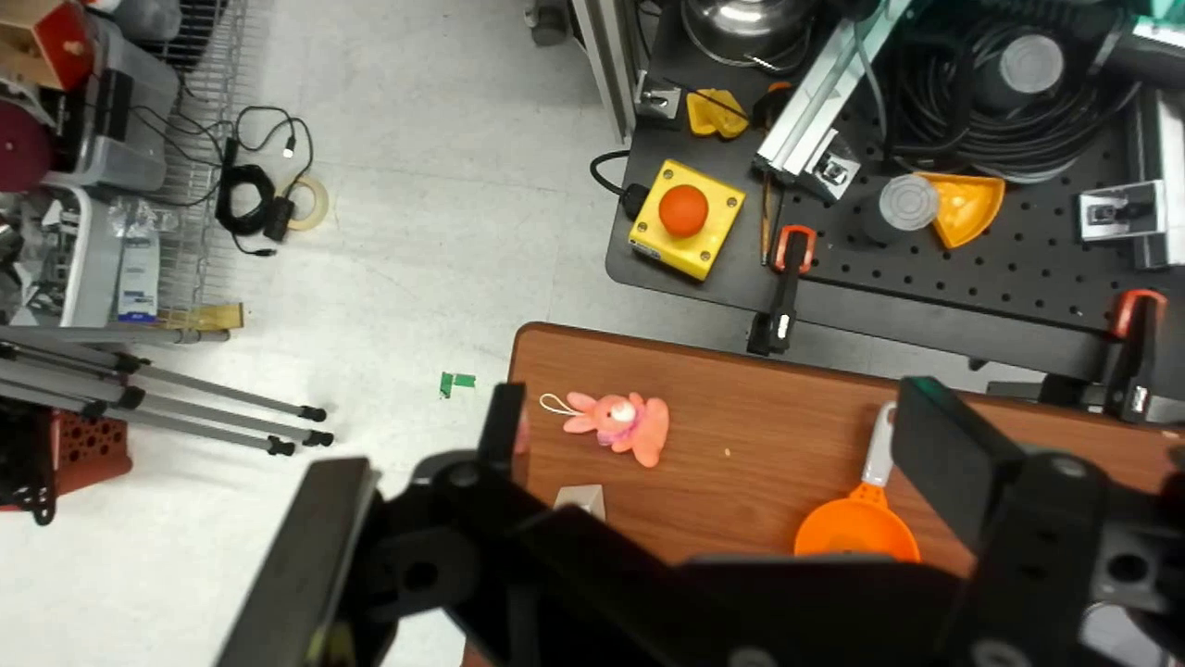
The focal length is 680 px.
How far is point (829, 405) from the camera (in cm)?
54.5
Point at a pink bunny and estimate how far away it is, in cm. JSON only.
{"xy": [631, 420], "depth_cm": 53.8}
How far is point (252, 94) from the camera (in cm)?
147.1
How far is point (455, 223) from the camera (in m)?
1.39
